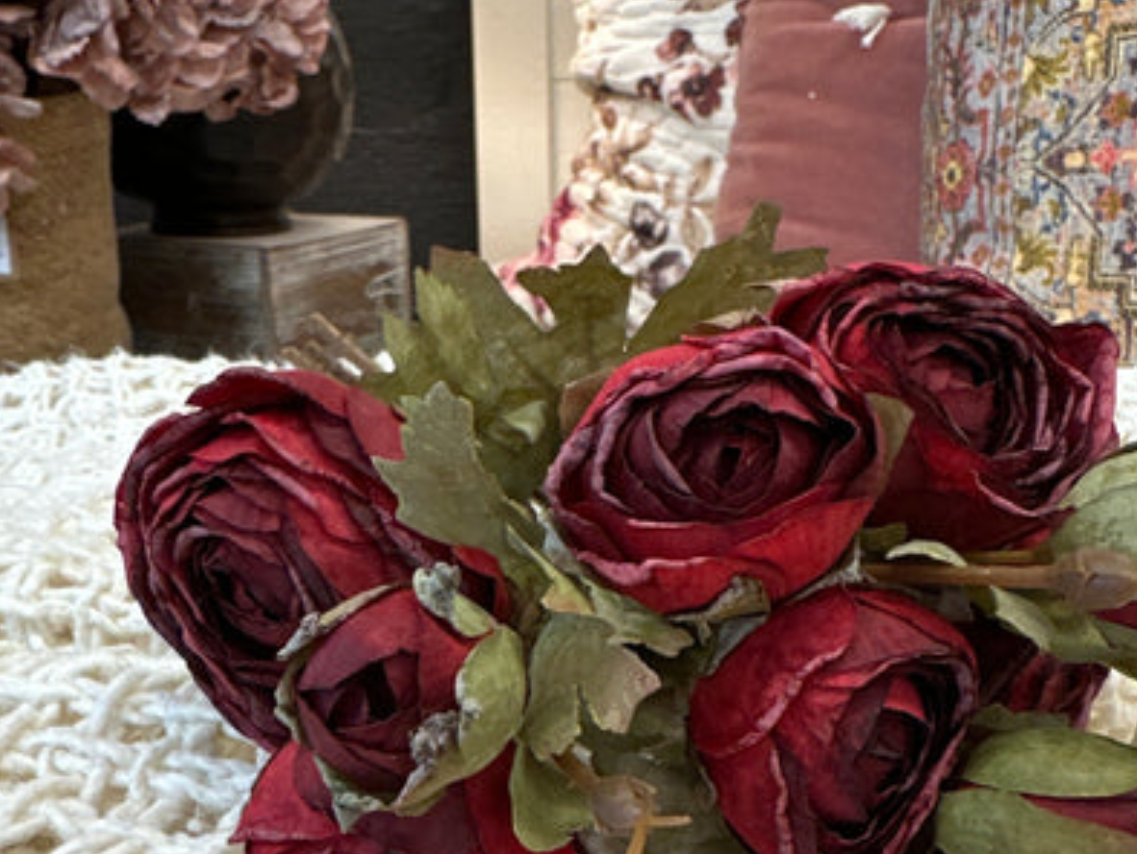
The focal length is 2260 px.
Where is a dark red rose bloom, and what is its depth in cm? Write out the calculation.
Position in the image: (261, 526)
Endpoints: (200, 685), (315, 376)
Size in the image = √((315 − 200)² + (685 − 376)²) = 330 px
Real size ≈ 6.5 cm
Distance = focal length × real size / size in the image = 2260 × 6.5 / 330 = 44.5 cm
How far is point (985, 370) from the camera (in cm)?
44.8
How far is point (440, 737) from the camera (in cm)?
42.4
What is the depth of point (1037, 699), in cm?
45.6
